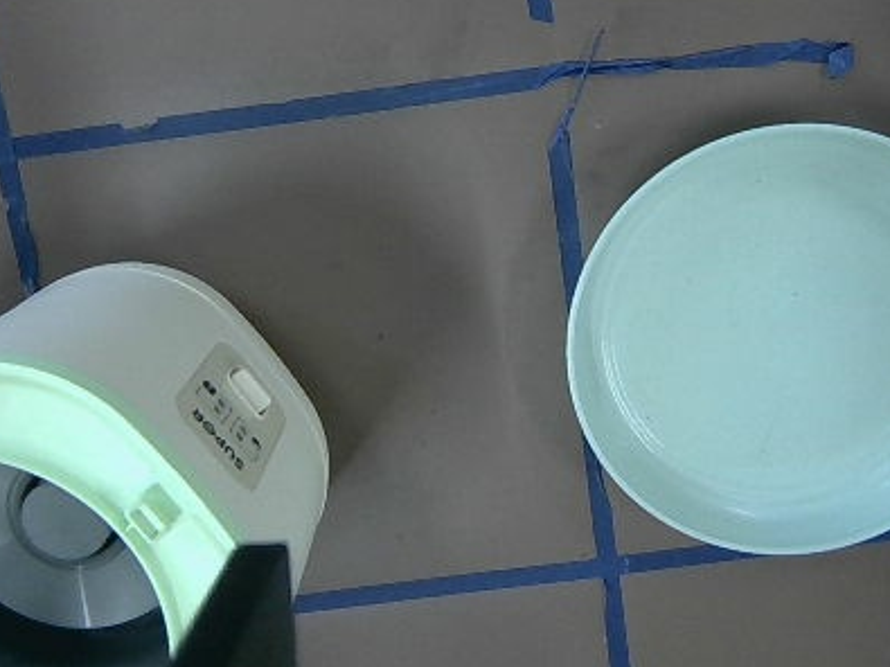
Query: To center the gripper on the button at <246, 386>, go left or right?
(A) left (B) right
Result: A
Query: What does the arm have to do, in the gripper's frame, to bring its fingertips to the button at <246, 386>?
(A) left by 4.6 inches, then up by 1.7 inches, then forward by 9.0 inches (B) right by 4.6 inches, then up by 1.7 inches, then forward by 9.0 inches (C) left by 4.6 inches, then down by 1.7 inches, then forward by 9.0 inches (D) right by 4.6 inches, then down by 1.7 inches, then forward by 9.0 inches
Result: C
